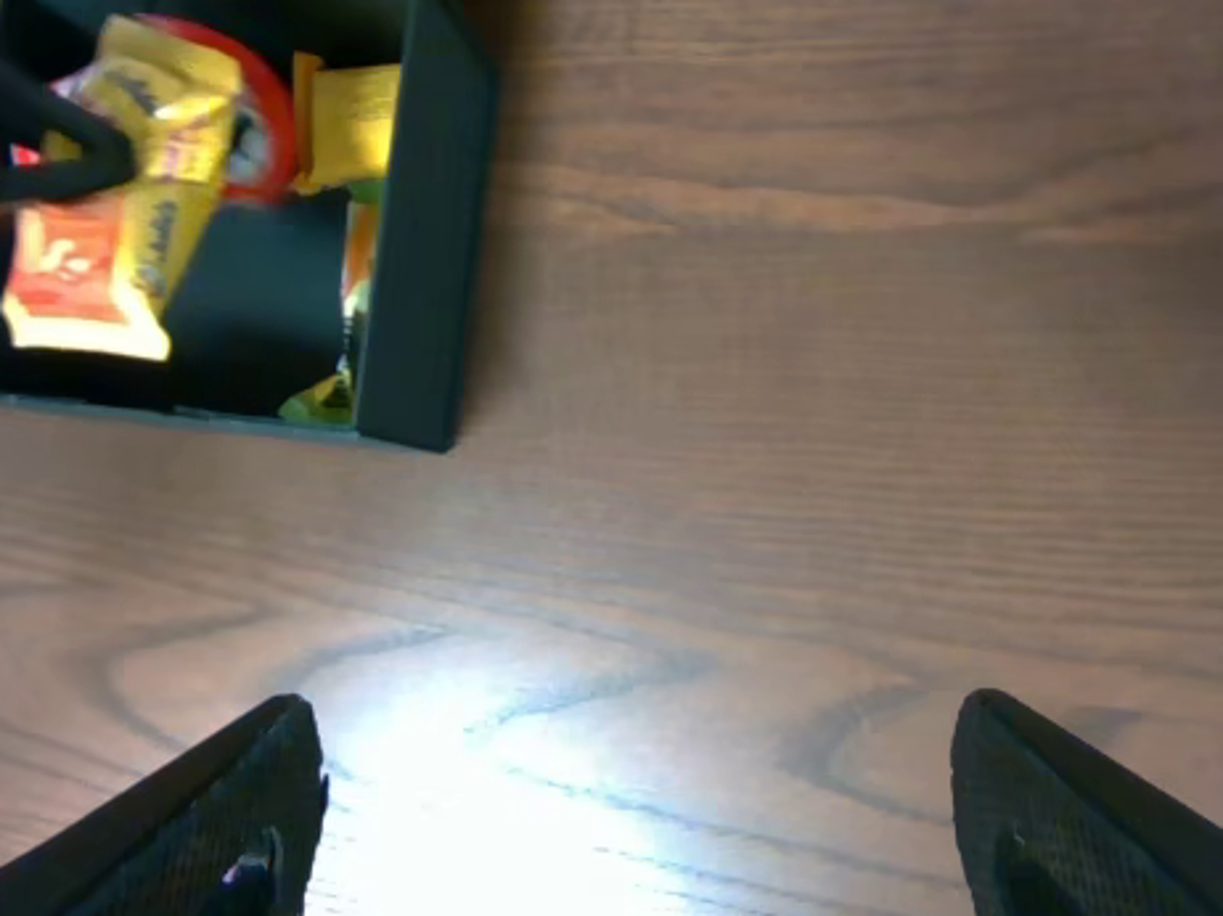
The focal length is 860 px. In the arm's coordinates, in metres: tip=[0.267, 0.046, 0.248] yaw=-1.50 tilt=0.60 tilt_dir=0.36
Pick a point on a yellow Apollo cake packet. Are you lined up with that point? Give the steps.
Yellow Apollo cake packet: at (107, 247)
Spot straight below the gripper: (753, 620)
Gap right in the picture ≈ -0.196 m
Gap up in the picture ≈ 0.121 m
Picture right, in the arm's axes = (cos(yaw), sin(yaw)) = (cos(-1.50), sin(-1.50)) = (0.071, -0.997)
Picture up, in the arm's axes = (-sin(yaw), cos(yaw)) = (0.997, 0.071)
Move = gap right · picture right + gap up · picture up = -0.196 · (0.071, -0.997) + 0.121 · (0.997, 0.071) = (0.107, 0.204) m
Goal = tip + move = (0.267, 0.046) + (0.107, 0.204) = (0.374, 0.250) m
Distance to move = √(0.107² + 0.204²) = 0.230 m
Lined up (within 0.02 m)? 0.230 ≥ 0.02, so no
